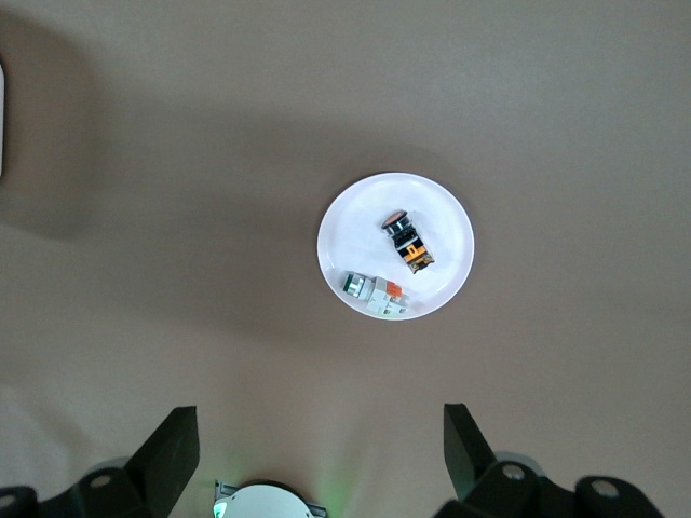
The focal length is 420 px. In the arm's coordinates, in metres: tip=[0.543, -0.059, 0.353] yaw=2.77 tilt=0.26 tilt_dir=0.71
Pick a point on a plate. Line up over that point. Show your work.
Plate: pixel (353, 245)
Going straight down, the gripper lands at: (373, 210)
Offset right in the picture ≈ -0.023 m
Offset up in the picture ≈ -0.045 m
Picture right, in the arm's axes = (cos(yaw), sin(yaw)) = (cos(2.77), sin(2.77)) = (-0.932, 0.363)
Picture up, in the arm's axes = (-sin(yaw), cos(yaw)) = (-0.363, -0.932)
Move = offset right × picture right + offset up × picture up = -0.023 × (-0.932, 0.363) + (-0.045) × (-0.363, -0.932) = (0.038, 0.034) m
Target = tip + move = (0.543, -0.059) + (0.038, 0.034) = (0.581, -0.025) m
Length of the move = √(0.038² + 0.034²) = 0.051 m
Lined up to begin with (within 0.02 m)? 0.051 ≥ 0.02, so no
